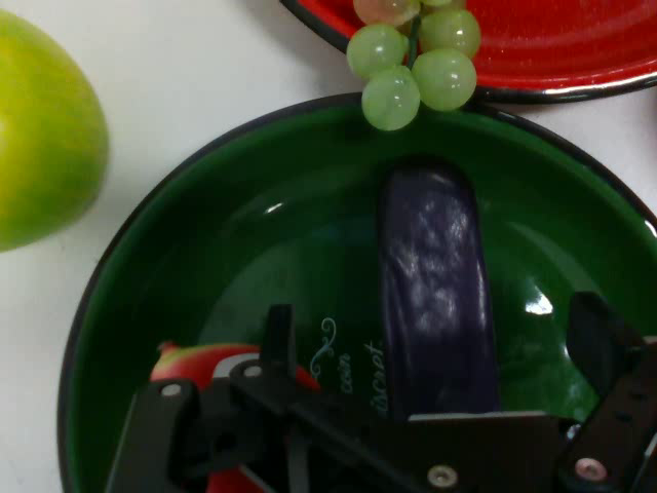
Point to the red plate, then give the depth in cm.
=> x=575, y=41, 23.1 centimeters
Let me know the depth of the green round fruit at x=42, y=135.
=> I'd estimate 18.6 centimeters.
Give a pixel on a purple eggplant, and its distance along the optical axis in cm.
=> x=435, y=267, 20.3 centimeters
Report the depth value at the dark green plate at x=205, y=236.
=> It's 23.1 centimeters away.
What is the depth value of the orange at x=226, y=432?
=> I can't see the orange here.
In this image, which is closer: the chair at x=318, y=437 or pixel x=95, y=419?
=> I can't answer that: there isn't a chair in the photo.
